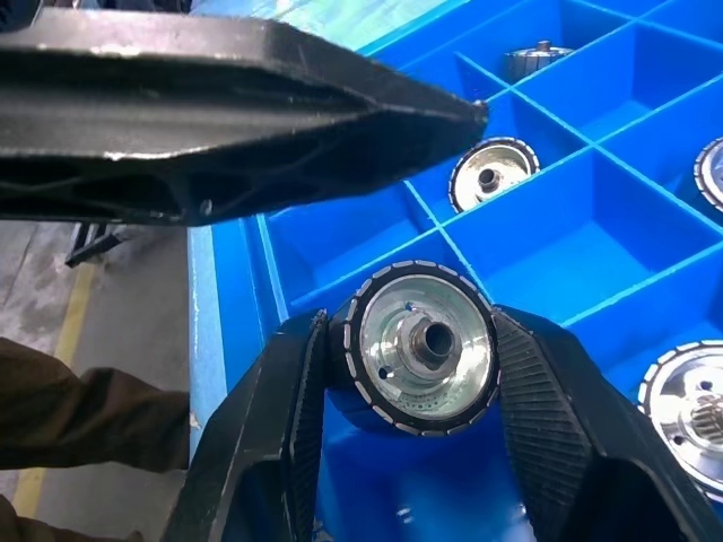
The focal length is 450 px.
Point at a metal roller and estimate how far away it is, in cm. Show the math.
Position in the image: (412, 338)
Opposite edges: (415, 261), (415, 434)
Apparent size = 434 - 261 = 173 px
True size ≈ 3.7 cm
Distance = focal length * true size / apparent size = 450 * 3.7 / 173 = 9.6 cm
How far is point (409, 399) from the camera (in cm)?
8.9
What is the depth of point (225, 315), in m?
0.139
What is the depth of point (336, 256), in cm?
20.5
